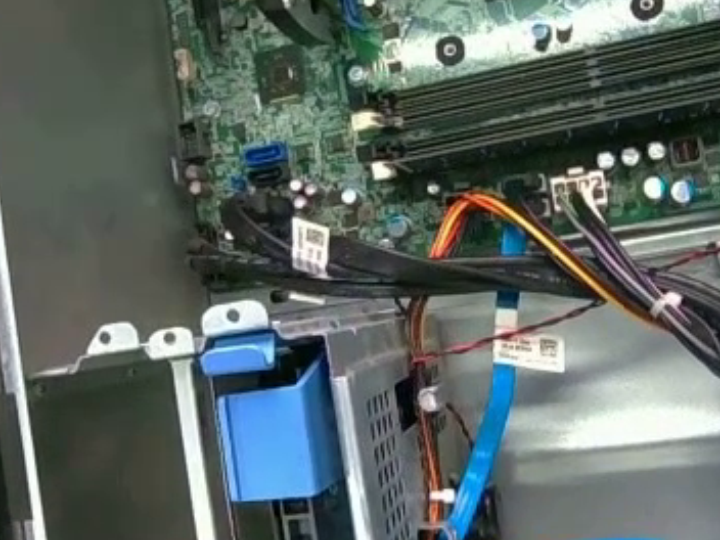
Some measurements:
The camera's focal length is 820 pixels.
> please estimate depth for the point at 614,457
Roughly is fine. Don't use digits.
Three hundred twenty-three millimetres.
> what is distance of the point at 160,19 to the camera
Roughly is fine. Don't use digits.
Three hundred fifty-six millimetres.
> Which is closer: the point at 592,273, the point at 463,140?
The point at 592,273.
